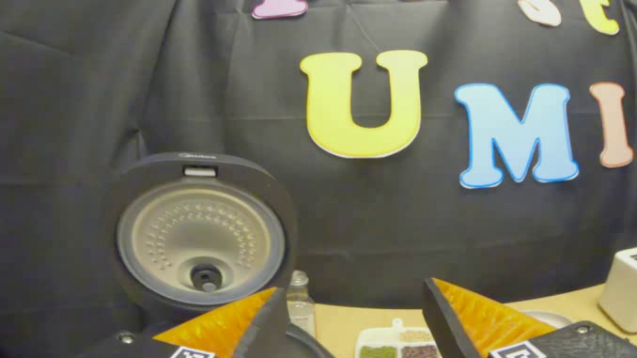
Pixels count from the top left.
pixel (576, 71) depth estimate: 62.3 cm
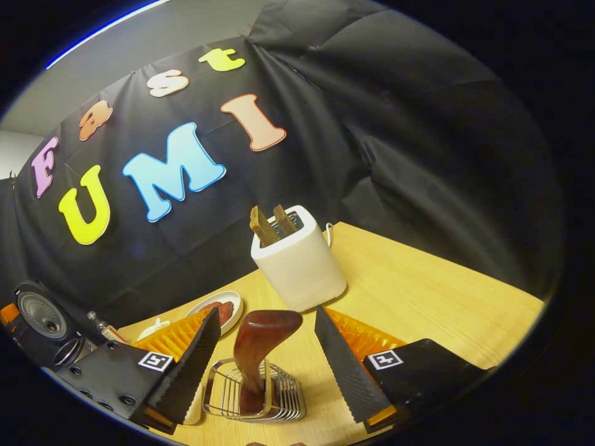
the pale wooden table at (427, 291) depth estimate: 26.1 cm
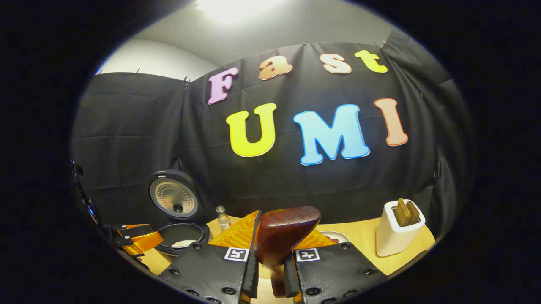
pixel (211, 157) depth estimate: 83.4 cm
